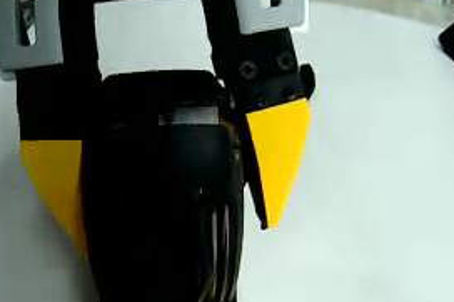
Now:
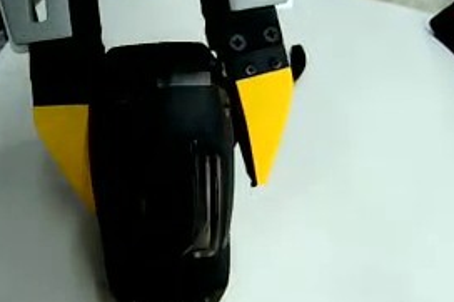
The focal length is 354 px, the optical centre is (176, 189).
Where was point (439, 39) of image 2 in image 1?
[448, 54]
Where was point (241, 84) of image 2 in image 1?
[251, 117]
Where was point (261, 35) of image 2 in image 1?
[274, 62]
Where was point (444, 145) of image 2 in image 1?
out of view
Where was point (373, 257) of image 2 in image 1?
[382, 285]
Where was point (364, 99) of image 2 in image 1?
[373, 117]
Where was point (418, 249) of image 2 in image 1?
[427, 275]
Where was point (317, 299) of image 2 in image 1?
out of view
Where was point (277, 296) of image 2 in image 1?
out of view
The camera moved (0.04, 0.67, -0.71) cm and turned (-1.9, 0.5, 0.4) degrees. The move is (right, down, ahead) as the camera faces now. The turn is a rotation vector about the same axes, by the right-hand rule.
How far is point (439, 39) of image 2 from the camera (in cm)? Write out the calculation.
In image 1: (448, 54)
Lens distortion: too large to triangulate
Estimated depth ~ 33.0 cm
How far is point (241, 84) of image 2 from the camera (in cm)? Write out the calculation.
In image 1: (251, 117)
Lens distortion: too large to triangulate
Estimated depth ~ 11.9 cm
